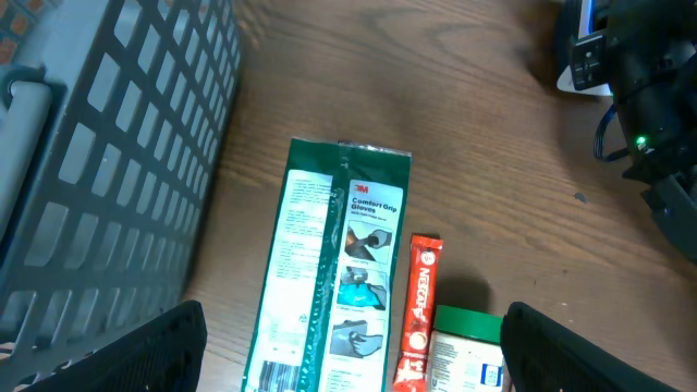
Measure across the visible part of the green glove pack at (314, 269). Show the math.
Real size ≈ 12.9 cm
Endpoints: (268, 264), (392, 278)
Size in the image = √((392 − 268)² + (278 − 264)²) = 125 px
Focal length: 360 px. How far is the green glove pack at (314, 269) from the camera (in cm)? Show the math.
Depth = focal length × real size / size in the image = 360 × 12.9 / 125 = 37.2 cm
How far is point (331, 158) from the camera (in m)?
0.401
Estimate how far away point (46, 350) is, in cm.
15.7
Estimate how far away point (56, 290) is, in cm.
15.5
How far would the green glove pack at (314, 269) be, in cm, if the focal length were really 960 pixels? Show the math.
Depth = focal length × real size / size in the image = 960 × 12.9 / 125 = 99.1 cm
